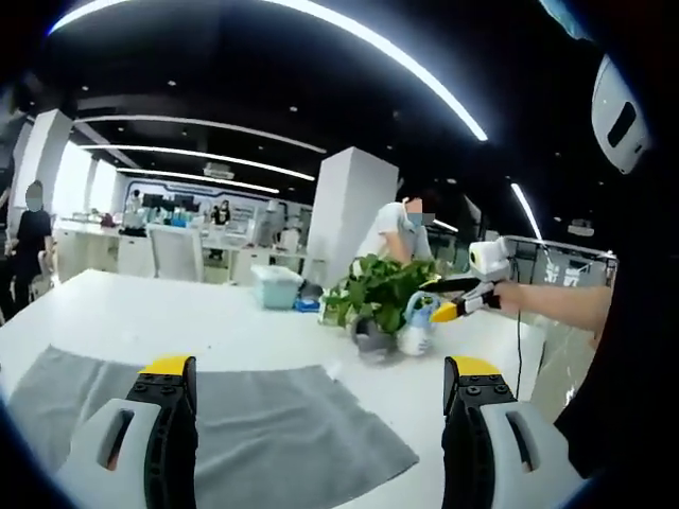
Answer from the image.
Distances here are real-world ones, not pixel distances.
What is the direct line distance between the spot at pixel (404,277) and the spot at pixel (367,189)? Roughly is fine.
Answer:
309 centimetres.
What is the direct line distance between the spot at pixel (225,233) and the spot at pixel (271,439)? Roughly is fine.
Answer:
326 centimetres.
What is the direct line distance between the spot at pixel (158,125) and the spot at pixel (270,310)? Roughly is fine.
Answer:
449 centimetres.
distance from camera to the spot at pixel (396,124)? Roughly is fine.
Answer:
261 centimetres.
